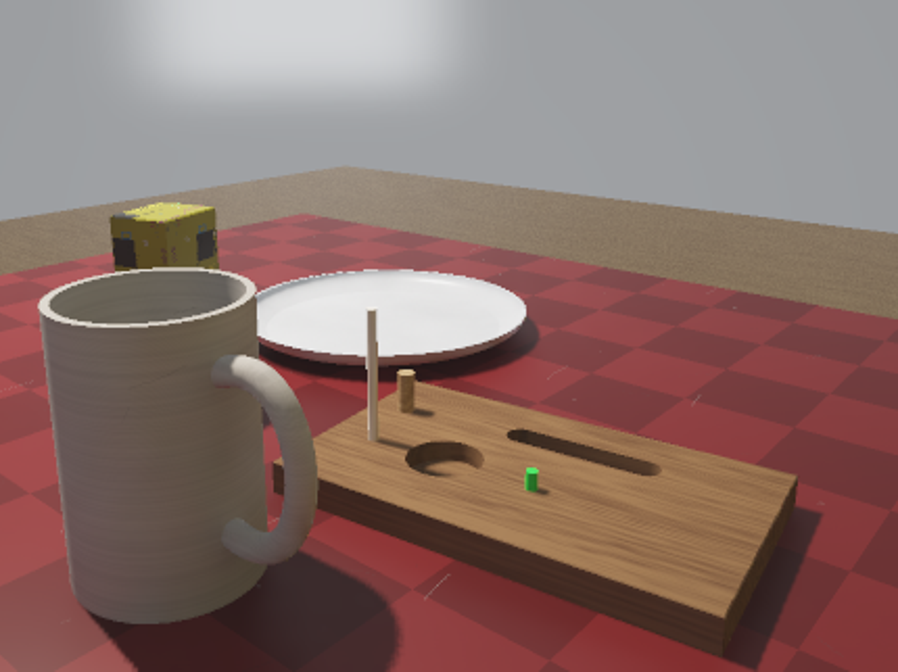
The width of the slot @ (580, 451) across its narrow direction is 1.3 cm.
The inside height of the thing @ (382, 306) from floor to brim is 1.1 cm.
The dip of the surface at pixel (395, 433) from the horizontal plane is 0 deg.
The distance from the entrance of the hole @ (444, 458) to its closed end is 0.9 cm.
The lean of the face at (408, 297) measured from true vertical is 88 deg.
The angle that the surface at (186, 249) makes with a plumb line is 0 deg.
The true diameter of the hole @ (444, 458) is 3.2 cm.
